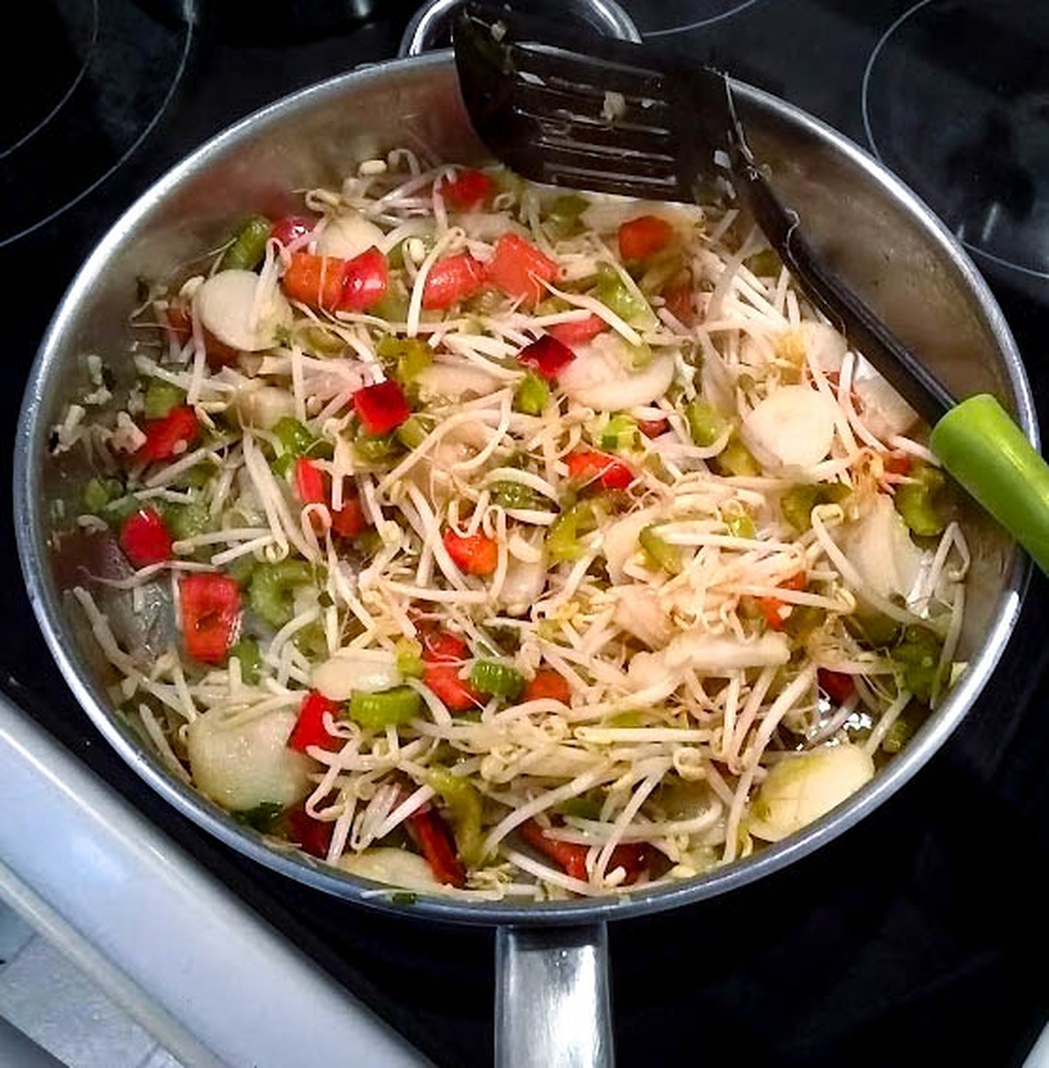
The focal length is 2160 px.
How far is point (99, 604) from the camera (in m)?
0.619
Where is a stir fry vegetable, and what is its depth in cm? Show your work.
Position in the image: (508, 534)
Opposite edges: (55, 444), (953, 625)
Size in pixels = sqrt((953 - 55)^2 + (625 - 444)^2) = 916 px
Physical size: about 26.0 cm
Distance from the camera = focal length * physical size / size in pixels = 2160 * 26.0 / 916 = 61.3 cm
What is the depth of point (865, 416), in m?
0.625
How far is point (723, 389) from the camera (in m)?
0.636
